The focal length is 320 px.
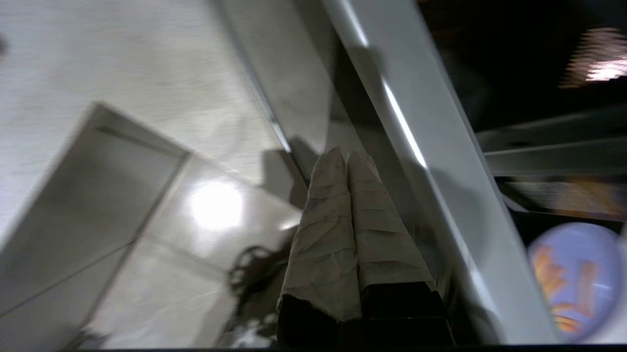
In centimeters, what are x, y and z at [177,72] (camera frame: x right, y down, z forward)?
(-15.6, -12.5, 37.0)

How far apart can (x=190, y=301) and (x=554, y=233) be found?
3.614 ft

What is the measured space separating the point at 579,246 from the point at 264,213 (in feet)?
3.038

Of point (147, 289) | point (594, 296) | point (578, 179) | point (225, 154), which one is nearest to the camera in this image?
point (578, 179)

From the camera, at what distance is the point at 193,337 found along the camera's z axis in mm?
1146

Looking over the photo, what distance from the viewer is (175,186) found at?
3.731ft

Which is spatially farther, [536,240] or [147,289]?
[147,289]

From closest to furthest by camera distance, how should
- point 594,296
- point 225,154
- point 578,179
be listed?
point 578,179
point 225,154
point 594,296

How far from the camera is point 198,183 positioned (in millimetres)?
1154

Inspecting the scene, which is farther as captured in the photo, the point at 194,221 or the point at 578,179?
the point at 194,221

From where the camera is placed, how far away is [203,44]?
0.376 metres

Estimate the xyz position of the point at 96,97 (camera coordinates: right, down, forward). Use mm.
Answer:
(-244, -94, 361)

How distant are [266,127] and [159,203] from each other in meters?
0.886

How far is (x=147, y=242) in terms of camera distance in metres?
1.117

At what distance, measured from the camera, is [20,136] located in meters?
0.350

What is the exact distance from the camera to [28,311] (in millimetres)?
556

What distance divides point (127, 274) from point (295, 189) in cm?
98.1

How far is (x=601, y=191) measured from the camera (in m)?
0.298

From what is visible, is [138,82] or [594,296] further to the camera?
[594,296]

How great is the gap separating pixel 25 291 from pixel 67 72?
36.3 cm

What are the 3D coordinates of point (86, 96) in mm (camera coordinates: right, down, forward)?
(-254, -95, 360)

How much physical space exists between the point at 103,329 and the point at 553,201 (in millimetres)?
1315

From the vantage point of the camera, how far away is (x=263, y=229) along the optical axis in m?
1.202
